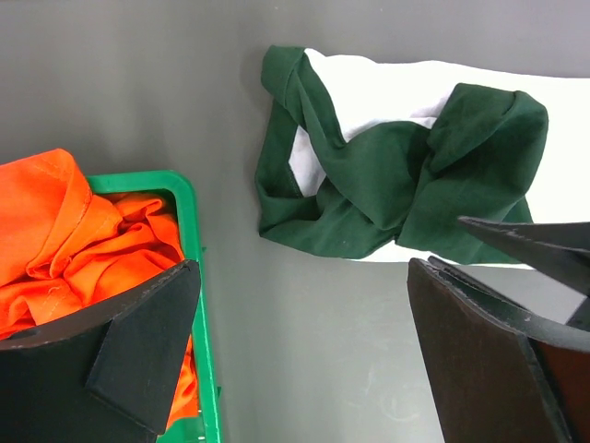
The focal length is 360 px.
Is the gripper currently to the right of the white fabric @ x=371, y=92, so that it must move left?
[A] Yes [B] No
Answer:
[B]
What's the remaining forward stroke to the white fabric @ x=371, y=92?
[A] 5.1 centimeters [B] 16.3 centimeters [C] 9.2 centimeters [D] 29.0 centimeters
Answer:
[B]
